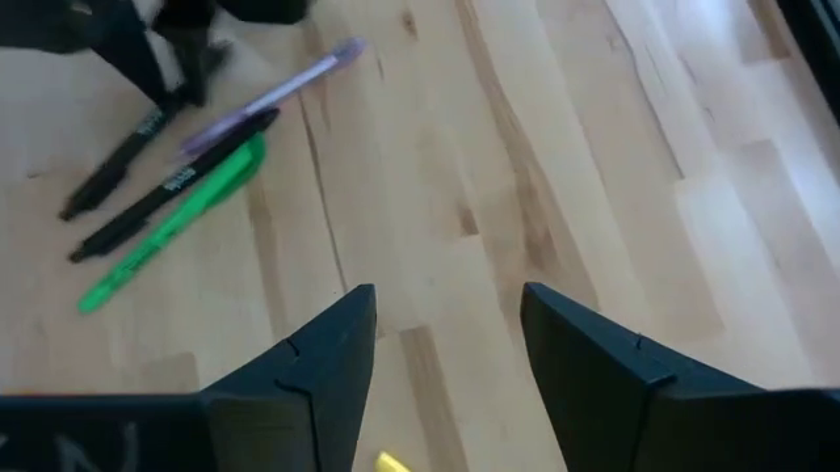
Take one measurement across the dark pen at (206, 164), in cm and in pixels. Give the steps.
Physical size: about 14.1 cm
Edges: (77, 261), (277, 112)
Size in the image = sqrt((277 - 77)^2 + (261 - 112)^2) = 249 px
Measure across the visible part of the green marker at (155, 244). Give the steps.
Physical size: about 13.8 cm
Edges: (82, 313), (264, 143)
Size in the image = sqrt((264 - 82)^2 + (313 - 143)^2) = 249 px
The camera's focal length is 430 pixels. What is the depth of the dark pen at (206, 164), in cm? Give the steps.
Depth = focal length * physical size / size in the image = 430 * 14.1 / 249 = 24.3 cm
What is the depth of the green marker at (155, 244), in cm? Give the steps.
Depth = focal length * physical size / size in the image = 430 * 13.8 / 249 = 23.8 cm
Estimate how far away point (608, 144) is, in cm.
28.1
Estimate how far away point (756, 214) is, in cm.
27.8
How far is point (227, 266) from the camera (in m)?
0.246
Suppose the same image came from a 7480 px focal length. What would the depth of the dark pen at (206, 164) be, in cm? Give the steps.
Depth = focal length * physical size / size in the image = 7480 * 14.1 / 249 = 423.6 cm
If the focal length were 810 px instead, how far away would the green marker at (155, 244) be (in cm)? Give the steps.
Depth = focal length * physical size / size in the image = 810 * 13.8 / 249 = 44.9 cm
